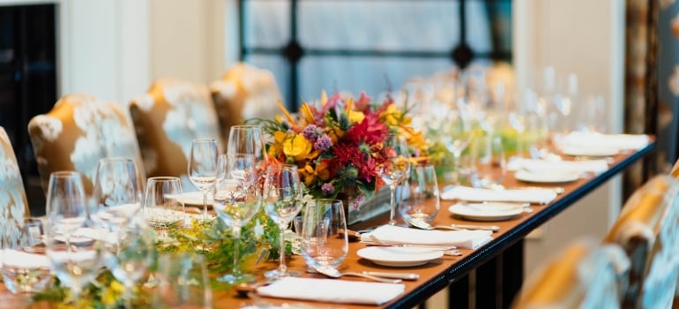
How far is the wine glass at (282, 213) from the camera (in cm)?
218.6
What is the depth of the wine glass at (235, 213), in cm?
215.6
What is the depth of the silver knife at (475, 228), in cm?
269.3
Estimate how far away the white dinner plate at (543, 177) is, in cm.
351.0
